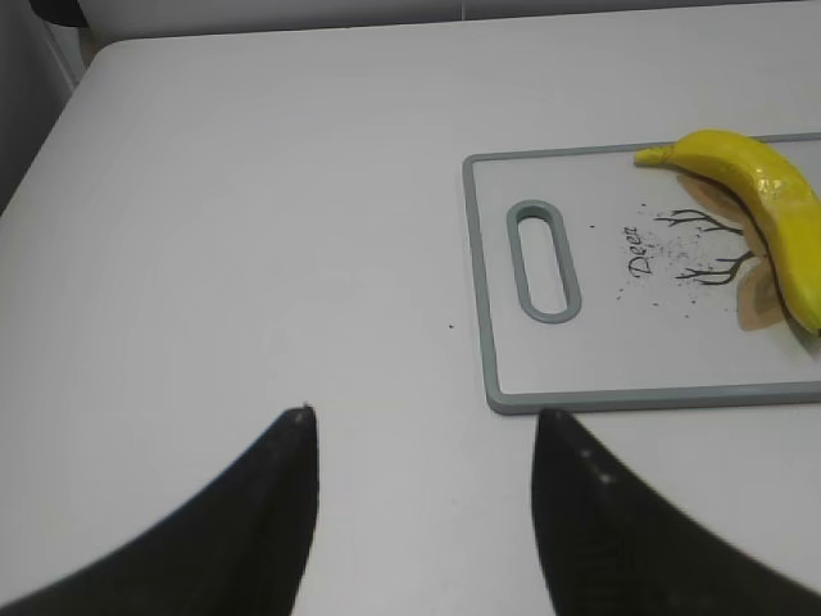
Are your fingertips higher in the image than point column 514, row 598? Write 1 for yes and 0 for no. 1.
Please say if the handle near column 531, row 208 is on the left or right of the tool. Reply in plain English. Relative to the end effector, the handle falls on the right.
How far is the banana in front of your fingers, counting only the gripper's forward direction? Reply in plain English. The forward offset of the banana from the gripper's fingertips along the tool axis is 0.306 metres.
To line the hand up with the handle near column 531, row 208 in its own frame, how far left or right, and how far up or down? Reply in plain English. The in-plane displacement from the gripper axis to the handle near column 531, row 208 amounts to 0.082 metres right and 0.035 metres down.
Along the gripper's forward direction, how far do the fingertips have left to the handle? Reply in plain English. Along the tool axis, the handle sits beyond the tool tip by 0.355 metres.
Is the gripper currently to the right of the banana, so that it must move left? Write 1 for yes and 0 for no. 0
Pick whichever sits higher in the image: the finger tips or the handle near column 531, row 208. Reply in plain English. In the image, the handle near column 531, row 208 appears higher than the finger tips.
